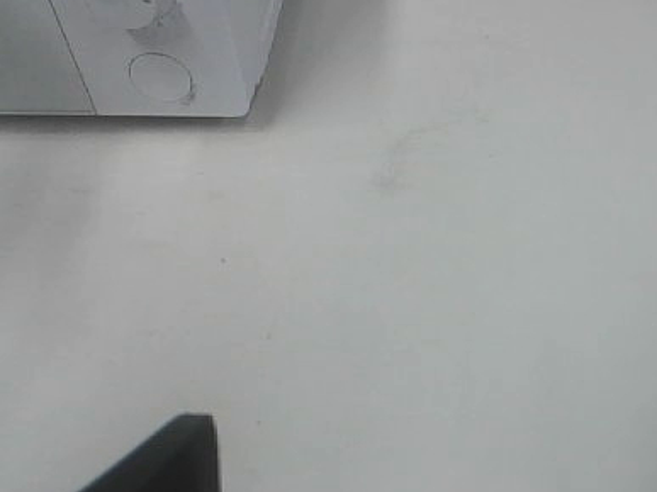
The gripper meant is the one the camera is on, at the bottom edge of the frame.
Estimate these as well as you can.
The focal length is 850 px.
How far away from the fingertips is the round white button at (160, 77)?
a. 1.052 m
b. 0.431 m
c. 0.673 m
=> b
